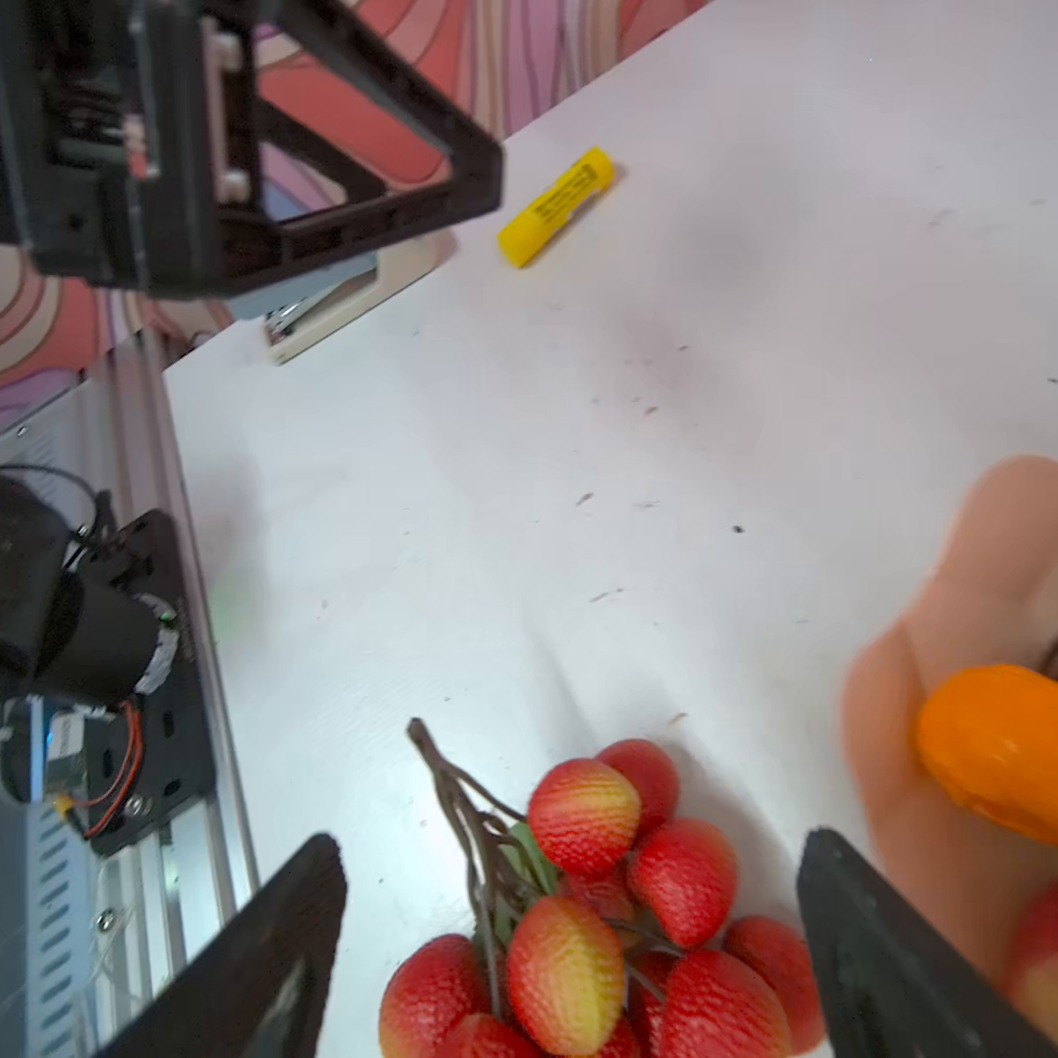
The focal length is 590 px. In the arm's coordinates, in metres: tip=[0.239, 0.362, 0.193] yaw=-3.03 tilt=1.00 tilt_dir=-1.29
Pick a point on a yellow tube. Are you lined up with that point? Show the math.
Yellow tube: pixel (555, 205)
Going straight down, the gripper lands at: (654, 872)
Error right in the image ≈ -0.041 m
Error up in the image ≈ 0.386 m
Image right, in the arm's axes = (cos(yaw), sin(yaw)) = (cos(-3.03), sin(-3.03)) = (-0.994, -0.111)
Image up, in the arm's axes = (-sin(yaw), cos(yaw)) = (0.111, -0.994)
Move = error right · image right + error up · image up = -0.041 · (-0.994, -0.111) + 0.386 · (0.111, -0.994) = (0.084, -0.379) m
New position = tip + move = (0.239, 0.362) + (0.084, -0.379) = (0.323, -0.017) m
Length of the move = √(0.084² + (-0.379)²) = 0.388 m
Lined up (within 0.02 m)? 0.388 ≥ 0.02, so no
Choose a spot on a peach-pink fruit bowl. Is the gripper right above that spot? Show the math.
Peach-pink fruit bowl: pixel (1033, 512)
Going straight down, the gripper lands at: (654, 872)
Error right in the image ≈ 0.150 m
Error up in the image ≈ 0.109 m
Image right, in the arm's axes = (cos(yaw), sin(yaw)) = (cos(-3.03), sin(-3.03)) = (-0.994, -0.111)
Image up, in the arm's axes = (-sin(yaw), cos(yaw)) = (0.111, -0.994)
Move = error right · image right + error up · image up = 0.150 · (-0.994, -0.111) + 0.109 · (0.111, -0.994) = (-0.137, -0.125) m
New position = tip + move = (0.239, 0.362) + (-0.137, -0.125) = (0.102, 0.237) m
Length of the move = √((-0.137)² + (-0.125)²) = 0.185 m
Lined up (within 0.02 m)? 0.185 ≥ 0.02, so no
